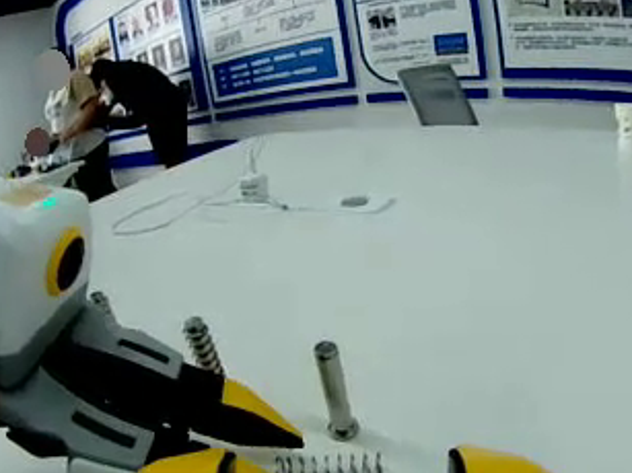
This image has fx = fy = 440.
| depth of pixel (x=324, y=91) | 250 centimeters |
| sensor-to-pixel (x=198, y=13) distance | 276 centimeters |
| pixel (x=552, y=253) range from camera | 35 centimeters |
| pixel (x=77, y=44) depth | 376 centimeters |
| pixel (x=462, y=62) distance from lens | 197 centimeters |
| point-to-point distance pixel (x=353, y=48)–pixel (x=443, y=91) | 105 centimeters |
